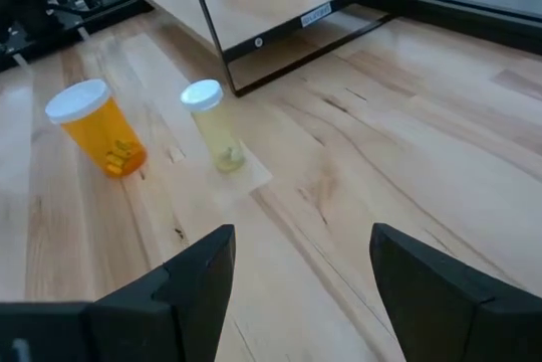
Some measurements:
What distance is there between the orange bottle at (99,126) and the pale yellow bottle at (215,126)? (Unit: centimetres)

8.8 cm.

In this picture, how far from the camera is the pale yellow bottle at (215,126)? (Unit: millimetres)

215 mm.

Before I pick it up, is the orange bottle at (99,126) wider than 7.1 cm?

No.

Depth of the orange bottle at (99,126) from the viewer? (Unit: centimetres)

23.3 cm.

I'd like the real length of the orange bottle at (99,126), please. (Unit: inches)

3.0 in.

